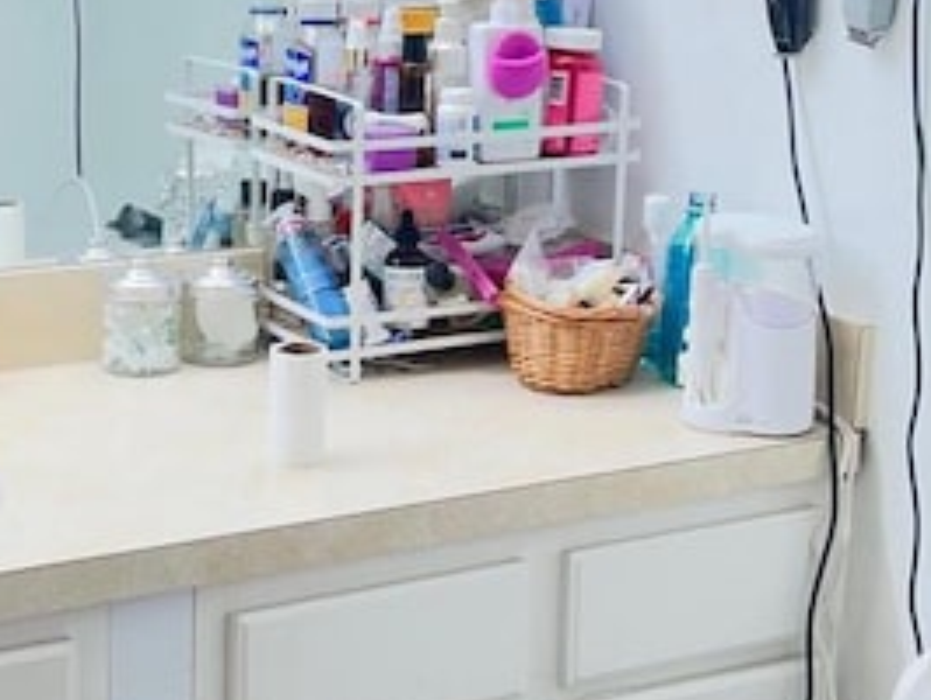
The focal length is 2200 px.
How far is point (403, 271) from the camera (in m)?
2.346
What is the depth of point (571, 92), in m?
2.420
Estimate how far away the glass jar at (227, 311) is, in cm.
235.5
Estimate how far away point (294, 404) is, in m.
2.023
